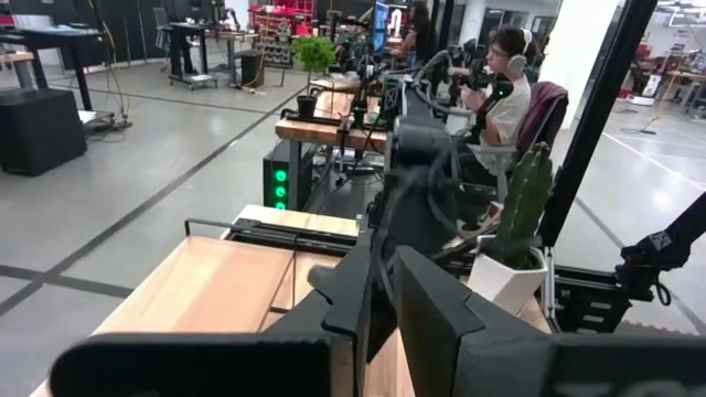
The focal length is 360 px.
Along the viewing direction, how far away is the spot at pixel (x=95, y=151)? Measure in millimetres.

Roughly 3449 mm from the viewpoint.

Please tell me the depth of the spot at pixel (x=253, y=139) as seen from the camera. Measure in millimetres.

It's 4158 mm away.

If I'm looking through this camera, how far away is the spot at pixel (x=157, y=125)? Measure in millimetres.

Estimated at 4305 mm.

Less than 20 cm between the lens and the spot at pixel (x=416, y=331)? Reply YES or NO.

YES.

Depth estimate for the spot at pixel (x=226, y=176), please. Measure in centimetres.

I'd estimate 324 cm.

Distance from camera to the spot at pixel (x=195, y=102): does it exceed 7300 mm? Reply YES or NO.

NO.

